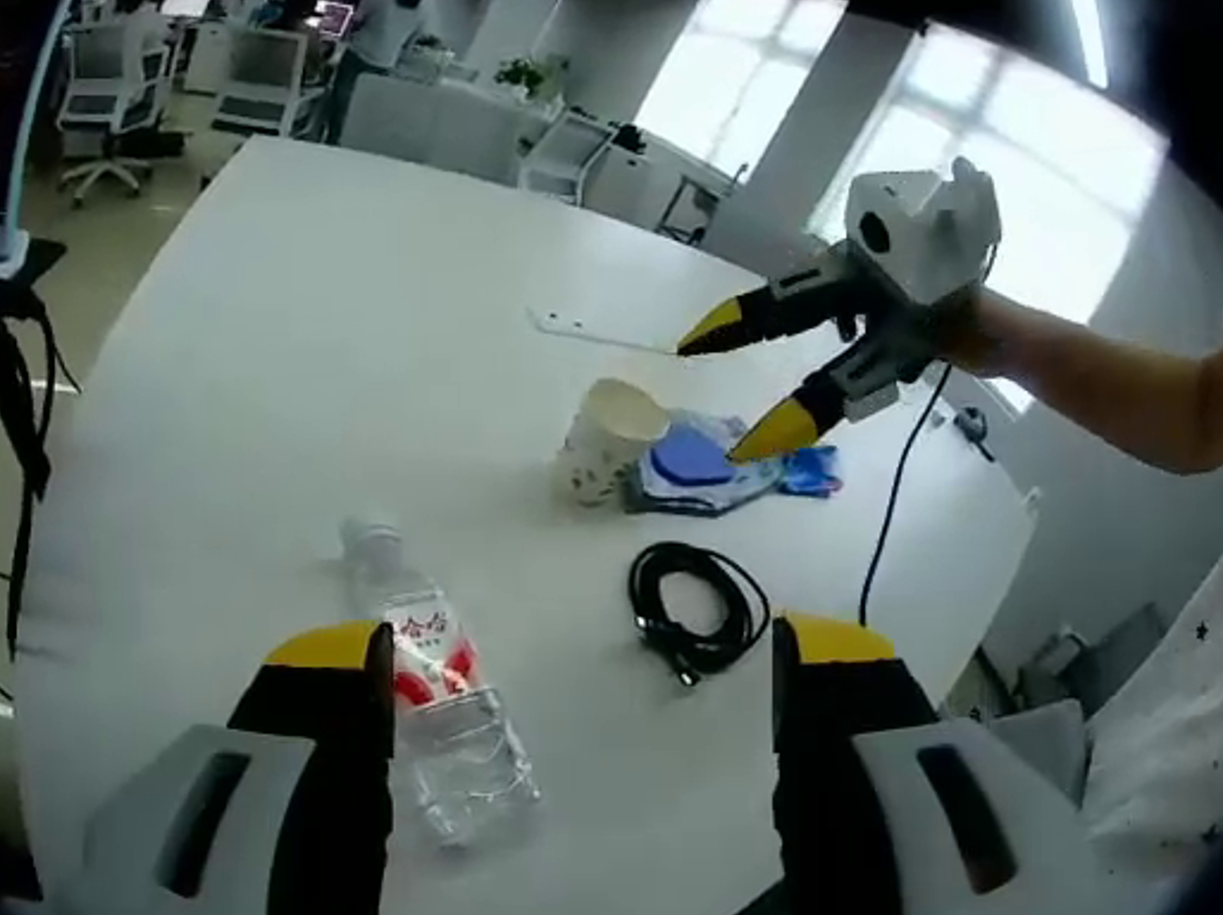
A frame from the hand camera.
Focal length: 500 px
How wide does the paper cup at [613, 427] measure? 5.3 cm
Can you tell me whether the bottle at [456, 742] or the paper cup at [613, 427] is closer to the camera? The bottle
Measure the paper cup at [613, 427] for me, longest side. 9.8 cm
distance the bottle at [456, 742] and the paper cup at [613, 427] 23.7 cm
